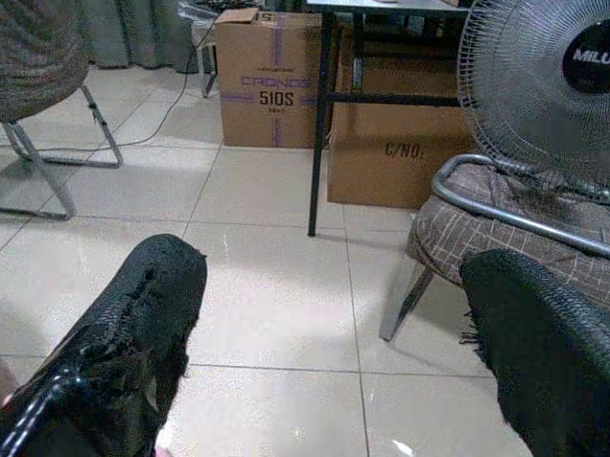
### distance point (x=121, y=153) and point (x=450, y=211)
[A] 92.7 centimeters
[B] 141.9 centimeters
[B] 141.9 centimeters

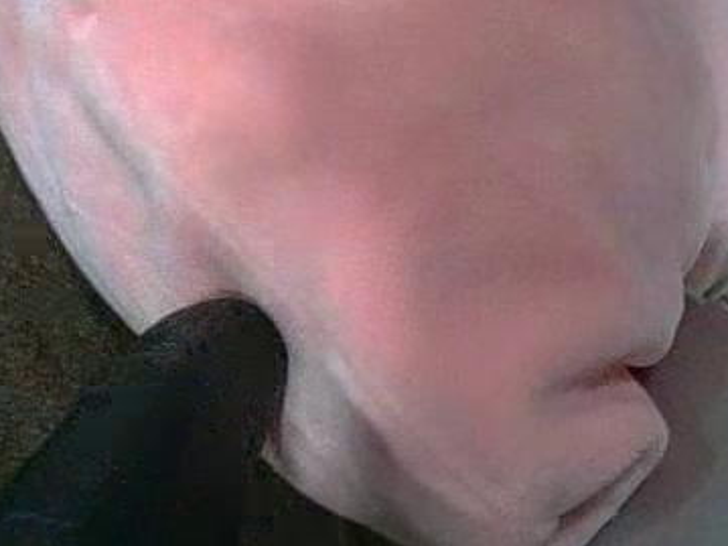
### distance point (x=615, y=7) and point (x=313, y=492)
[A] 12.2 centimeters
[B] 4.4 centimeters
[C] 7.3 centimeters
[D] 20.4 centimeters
[C] 7.3 centimeters

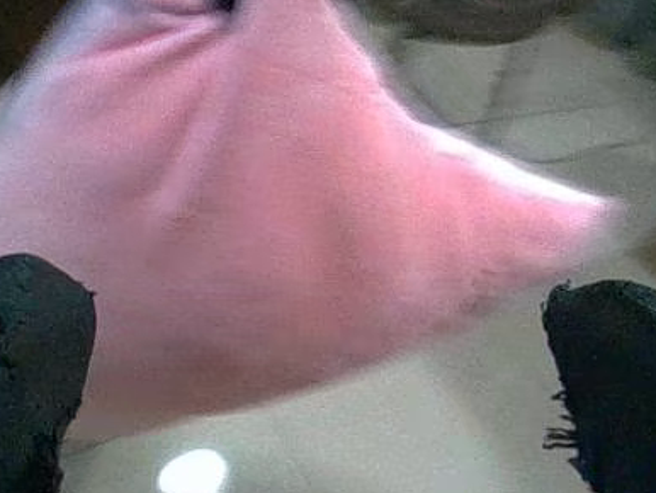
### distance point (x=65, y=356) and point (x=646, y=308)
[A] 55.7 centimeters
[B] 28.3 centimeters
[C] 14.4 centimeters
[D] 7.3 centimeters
[D] 7.3 centimeters

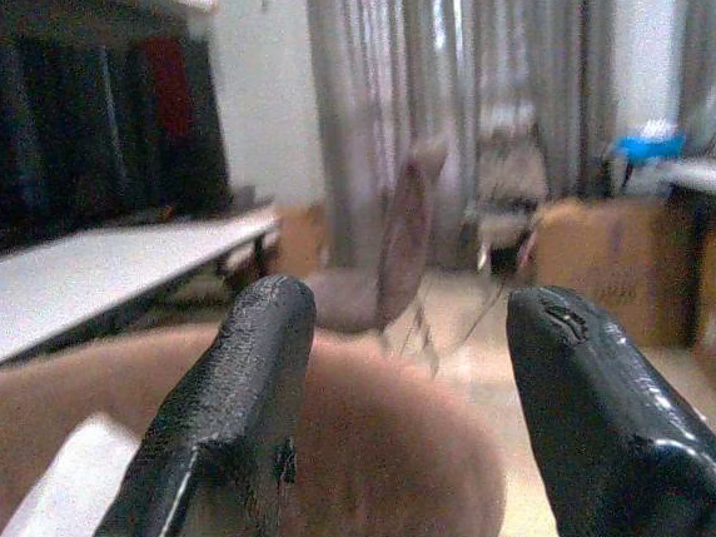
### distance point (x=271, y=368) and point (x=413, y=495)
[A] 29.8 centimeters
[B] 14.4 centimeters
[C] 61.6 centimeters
[C] 61.6 centimeters

